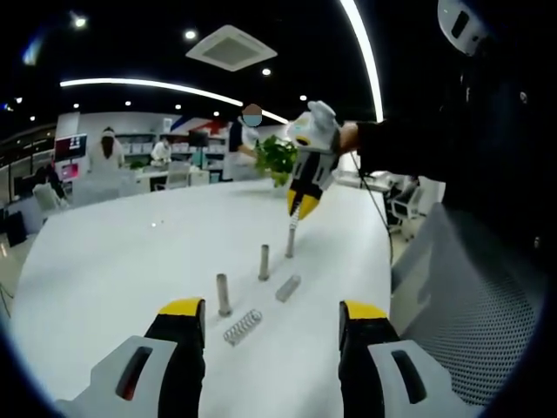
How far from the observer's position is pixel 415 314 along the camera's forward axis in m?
0.17

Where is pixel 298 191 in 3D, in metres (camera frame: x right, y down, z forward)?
(0.038, -0.045, 0.334)

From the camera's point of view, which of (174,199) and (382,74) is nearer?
(174,199)

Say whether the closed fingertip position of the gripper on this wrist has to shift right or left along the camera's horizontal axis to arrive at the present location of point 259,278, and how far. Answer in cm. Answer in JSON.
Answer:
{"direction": "left", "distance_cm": 3.2}

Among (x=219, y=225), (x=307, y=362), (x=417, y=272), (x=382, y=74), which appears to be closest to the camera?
(x=307, y=362)

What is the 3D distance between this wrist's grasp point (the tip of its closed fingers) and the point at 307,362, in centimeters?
9.9

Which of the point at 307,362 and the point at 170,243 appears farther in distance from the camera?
the point at 170,243

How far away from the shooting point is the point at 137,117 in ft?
9.24

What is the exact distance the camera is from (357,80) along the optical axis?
8.525 feet

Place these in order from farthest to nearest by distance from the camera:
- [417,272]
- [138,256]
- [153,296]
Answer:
1. [138,256]
2. [417,272]
3. [153,296]

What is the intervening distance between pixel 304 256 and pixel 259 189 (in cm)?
87.9

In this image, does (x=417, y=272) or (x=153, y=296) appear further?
(x=417, y=272)

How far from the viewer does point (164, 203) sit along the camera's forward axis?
69.8cm

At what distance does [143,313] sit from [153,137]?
4.52 m

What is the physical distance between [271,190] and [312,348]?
108.6cm

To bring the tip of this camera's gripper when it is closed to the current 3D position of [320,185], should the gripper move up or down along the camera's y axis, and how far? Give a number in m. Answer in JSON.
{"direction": "up", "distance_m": 0.109}

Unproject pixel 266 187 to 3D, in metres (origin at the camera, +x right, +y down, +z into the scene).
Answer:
(-0.076, -0.195, 1.281)

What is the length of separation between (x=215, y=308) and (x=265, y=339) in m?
0.08

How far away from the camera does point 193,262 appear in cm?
30.7

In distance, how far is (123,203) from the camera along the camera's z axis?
63.9 centimetres

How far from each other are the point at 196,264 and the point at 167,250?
0.09 meters

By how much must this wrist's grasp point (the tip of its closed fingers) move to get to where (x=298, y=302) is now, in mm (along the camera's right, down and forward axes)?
(25, 64, 122)

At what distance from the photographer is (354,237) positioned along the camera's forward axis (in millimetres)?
493

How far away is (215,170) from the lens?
404.0cm

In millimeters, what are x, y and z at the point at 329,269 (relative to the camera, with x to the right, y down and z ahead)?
(97, 101, 325)

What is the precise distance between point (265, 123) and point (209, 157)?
212.4 centimetres

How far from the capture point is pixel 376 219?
69.0cm
